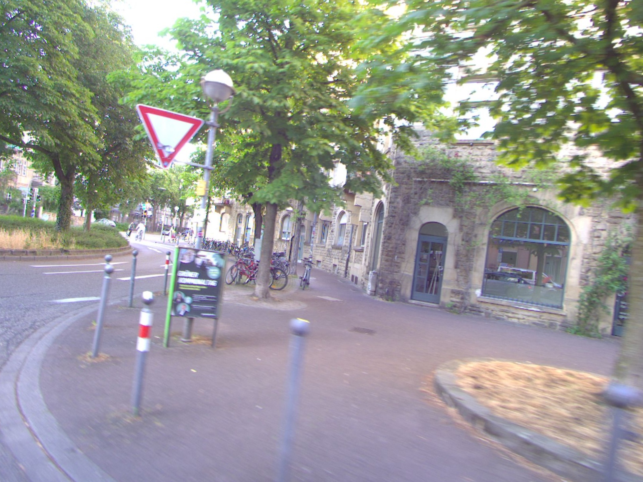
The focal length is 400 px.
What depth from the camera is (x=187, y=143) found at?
17.4 ft

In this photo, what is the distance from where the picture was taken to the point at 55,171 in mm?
18999

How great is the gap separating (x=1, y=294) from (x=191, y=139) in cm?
478

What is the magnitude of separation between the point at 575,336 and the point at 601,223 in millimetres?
3148

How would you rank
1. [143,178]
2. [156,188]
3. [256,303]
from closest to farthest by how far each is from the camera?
[256,303], [143,178], [156,188]

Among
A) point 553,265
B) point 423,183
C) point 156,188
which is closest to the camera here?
point 423,183

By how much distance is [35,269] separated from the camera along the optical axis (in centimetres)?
1043

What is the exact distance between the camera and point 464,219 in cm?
1265

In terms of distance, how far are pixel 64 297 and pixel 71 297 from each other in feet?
0.35

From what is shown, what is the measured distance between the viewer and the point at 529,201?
11948 millimetres

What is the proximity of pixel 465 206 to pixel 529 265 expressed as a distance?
5704 mm

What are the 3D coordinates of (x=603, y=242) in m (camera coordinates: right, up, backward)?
(7.83, -0.03, -11.16)

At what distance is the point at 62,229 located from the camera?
63.2ft

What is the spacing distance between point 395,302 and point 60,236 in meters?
14.3

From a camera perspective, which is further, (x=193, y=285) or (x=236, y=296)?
(x=236, y=296)

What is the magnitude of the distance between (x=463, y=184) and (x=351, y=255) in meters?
9.20

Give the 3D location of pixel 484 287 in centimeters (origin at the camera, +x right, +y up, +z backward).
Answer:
(519, -142, -1264)

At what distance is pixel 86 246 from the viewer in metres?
16.7

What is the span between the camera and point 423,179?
13.3 metres

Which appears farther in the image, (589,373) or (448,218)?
(448,218)

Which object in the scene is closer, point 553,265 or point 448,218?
point 448,218

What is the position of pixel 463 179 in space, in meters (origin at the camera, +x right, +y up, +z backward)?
(4.45, 1.85, -12.52)

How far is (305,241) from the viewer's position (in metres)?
29.7
